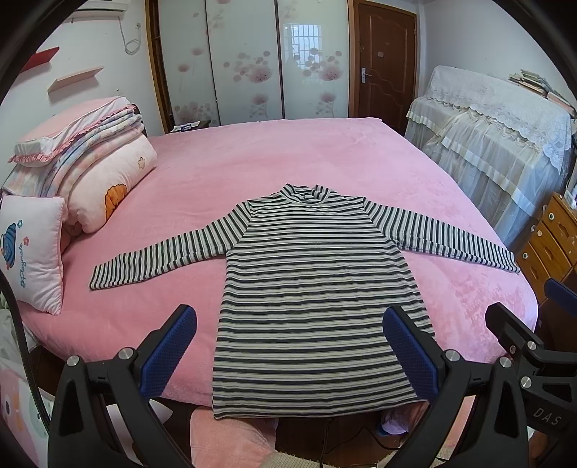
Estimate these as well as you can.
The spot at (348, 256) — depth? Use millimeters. 497
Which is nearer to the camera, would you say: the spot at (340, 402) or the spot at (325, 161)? spot at (340, 402)
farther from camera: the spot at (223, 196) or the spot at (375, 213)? spot at (223, 196)
